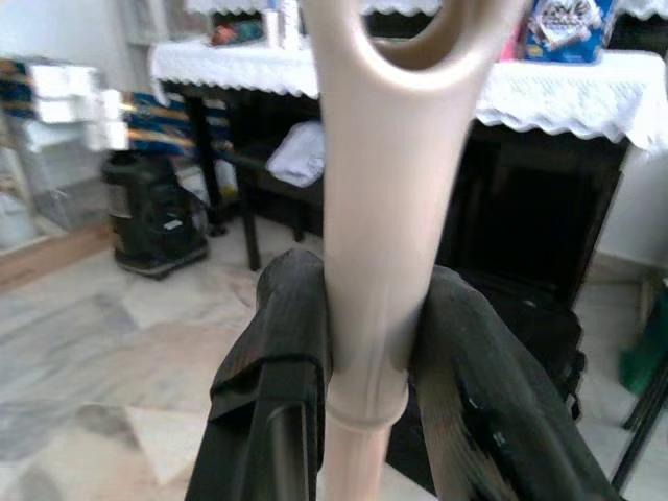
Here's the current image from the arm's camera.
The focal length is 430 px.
(1) Kindly provide the distance between the spot at (54, 464) and the spot at (286, 146). (Unit: cm) Leave out the unit.
Solution: 90.5
(2) Depth check: is the spot at (506, 92) in front of the spot at (429, 245) from the camera's point of view? True or false?
Solution: False
(3) From the camera's point of view, which is nearer: the spot at (409, 262) or the spot at (286, 146)?
Solution: spot at (409, 262)
(4) Next, the distance between the spot at (429, 245) and the spot at (296, 319). (Unit: cm) Leave out the unit.
Solution: 2.6
(5) Which is the closer of the two, the spot at (141, 404) or the spot at (296, 319)?
Solution: spot at (296, 319)
(6) Give me the range from the camera to the spot at (54, 464). (Unit: cm) Leave out the unit.
Solution: 91.3
